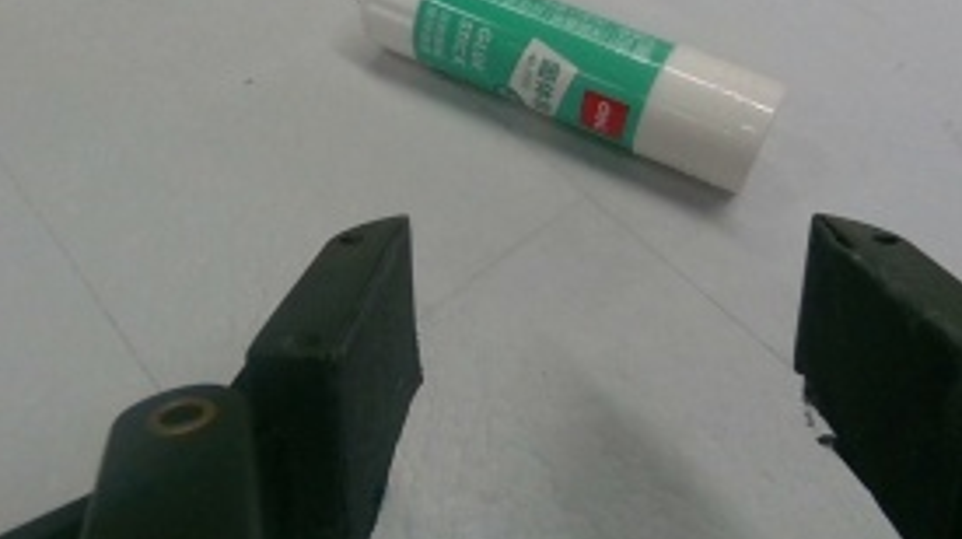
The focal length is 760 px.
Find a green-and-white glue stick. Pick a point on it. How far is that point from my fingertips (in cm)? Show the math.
Where the fingertips would meet: pixel (601, 274), depth ≈ 11.2 cm
Green-and-white glue stick: pixel (571, 71), depth ≈ 16.4 cm
Ahead = object depth - fingertip depth = 16.4 - 11.2 = 5.2 cm
Right of the fingertips ≈ -0.2 cm
Down from the fingertips ≈ -4.0 cm
Straight-line distance = √(ahead² + right² + down²) = √(5.2² + (-0.2)² + (-4.0)²) = 6.6 cm
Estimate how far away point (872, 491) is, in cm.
8.3
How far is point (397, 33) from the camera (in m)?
0.18
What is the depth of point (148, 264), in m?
0.15
